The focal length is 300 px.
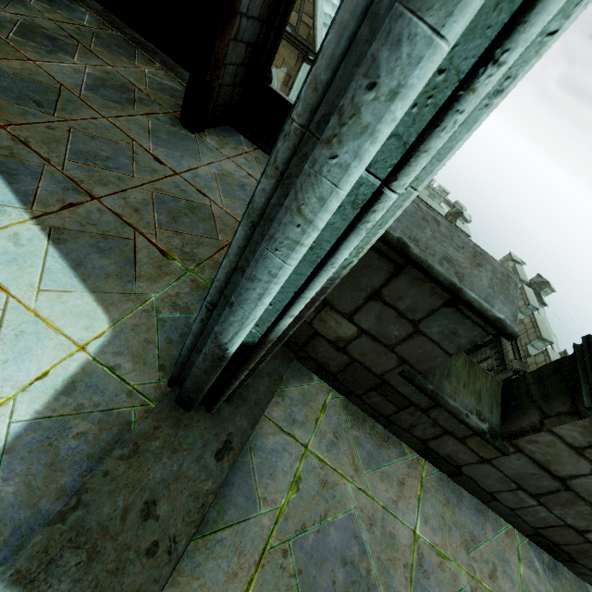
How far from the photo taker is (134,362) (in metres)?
2.26

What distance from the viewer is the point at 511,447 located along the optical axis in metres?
2.51

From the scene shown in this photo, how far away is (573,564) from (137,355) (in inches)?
184

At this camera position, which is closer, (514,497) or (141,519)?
(141,519)

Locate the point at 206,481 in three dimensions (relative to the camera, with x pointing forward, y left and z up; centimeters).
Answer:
(198, 60, -124)

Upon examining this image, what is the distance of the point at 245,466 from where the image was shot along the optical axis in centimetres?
219

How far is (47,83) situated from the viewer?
3.78 m

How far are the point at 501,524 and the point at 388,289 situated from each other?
2.88 meters

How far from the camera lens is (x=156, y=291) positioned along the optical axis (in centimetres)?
272

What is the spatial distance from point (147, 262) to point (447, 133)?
2782 mm

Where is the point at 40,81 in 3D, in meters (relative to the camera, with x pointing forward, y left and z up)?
(3.73, 3.23, 2.70)

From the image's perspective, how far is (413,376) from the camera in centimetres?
249

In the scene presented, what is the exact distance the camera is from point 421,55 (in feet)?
2.15

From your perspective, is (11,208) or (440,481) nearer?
(11,208)

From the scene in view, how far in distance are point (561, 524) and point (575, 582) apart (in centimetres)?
88

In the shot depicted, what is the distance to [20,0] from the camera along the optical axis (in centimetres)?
472

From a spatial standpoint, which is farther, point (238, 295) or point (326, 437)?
point (326, 437)

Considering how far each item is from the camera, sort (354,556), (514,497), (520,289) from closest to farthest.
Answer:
(354,556), (514,497), (520,289)

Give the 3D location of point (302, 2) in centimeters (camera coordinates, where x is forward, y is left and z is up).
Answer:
(1353, -27, 1343)

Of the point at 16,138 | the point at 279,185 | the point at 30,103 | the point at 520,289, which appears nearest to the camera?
the point at 279,185

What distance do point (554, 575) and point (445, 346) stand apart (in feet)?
9.43

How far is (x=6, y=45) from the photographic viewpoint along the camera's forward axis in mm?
3854

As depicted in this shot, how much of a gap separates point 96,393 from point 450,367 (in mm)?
2861
